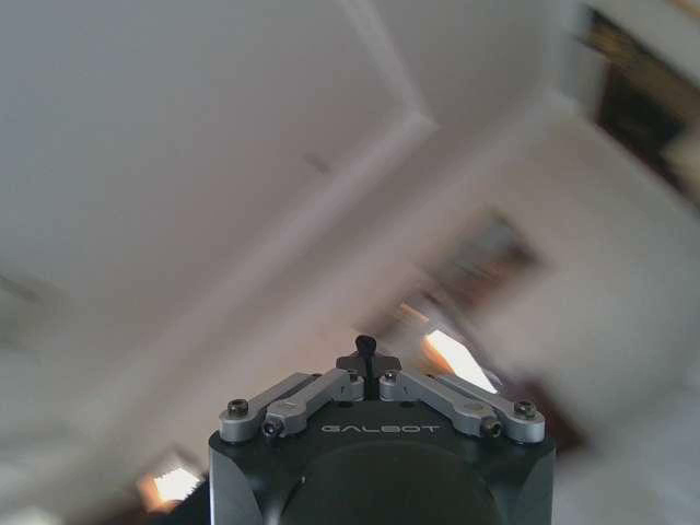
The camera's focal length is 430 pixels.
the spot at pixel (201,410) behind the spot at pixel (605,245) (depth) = 1.4 feet.
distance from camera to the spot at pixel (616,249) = 9.2 feet.
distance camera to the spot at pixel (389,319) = 10.3 feet.
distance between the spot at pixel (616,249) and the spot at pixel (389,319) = 5.2 feet.
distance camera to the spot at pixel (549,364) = 9.3 feet.
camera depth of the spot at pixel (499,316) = 9.7 feet.
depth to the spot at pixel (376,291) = 10.3 feet.
